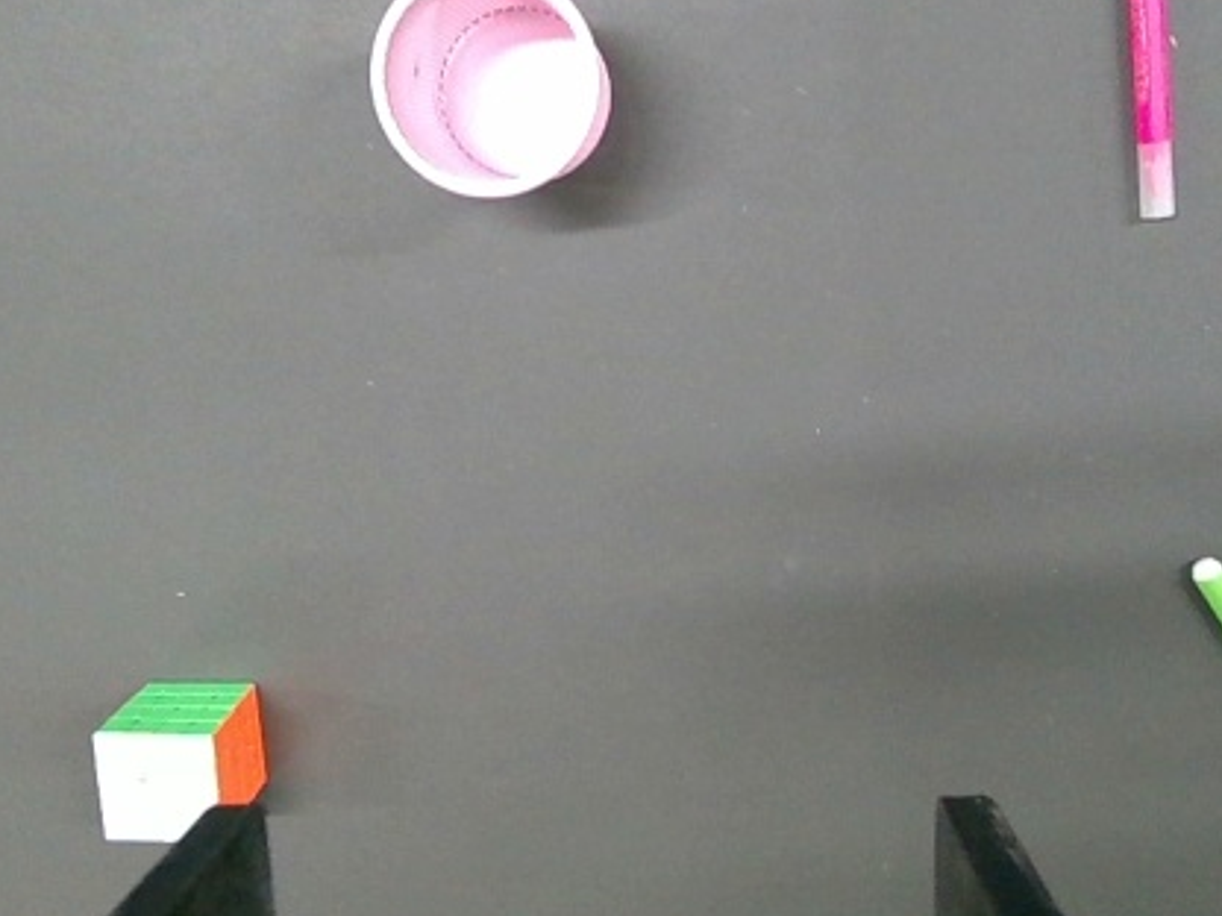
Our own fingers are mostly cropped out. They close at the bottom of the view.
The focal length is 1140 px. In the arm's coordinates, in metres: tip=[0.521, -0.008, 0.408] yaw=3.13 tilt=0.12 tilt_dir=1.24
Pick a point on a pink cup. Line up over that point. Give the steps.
Pink cup: at (489, 80)
Going straight down, the gripper lands at: (690, 398)
Error right in the picture ≈ -0.093 m
Error up in the picture ≈ 0.155 m
Picture right, in the arm's axes = (cos(yaw), sin(yaw)) = (cos(3.13), sin(3.13)) = (-1.000, 0.012)
Picture up, in the arm's axes = (-sin(yaw), cos(yaw)) = (-0.012, -1.000)
Move = error right × picture right + error up × picture up = -0.093 × (-1.000, 0.012) + 0.155 × (-0.012, -1.000) = (0.091, -0.156) m
New position = tip + move = (0.521, -0.008) + (0.091, -0.156) = (0.612, -0.164) m
Distance to move = √(0.091² + (-0.156)²) = 0.181 m
Lined up before the move (within 0.02 m)? 0.181 ≥ 0.02, so no
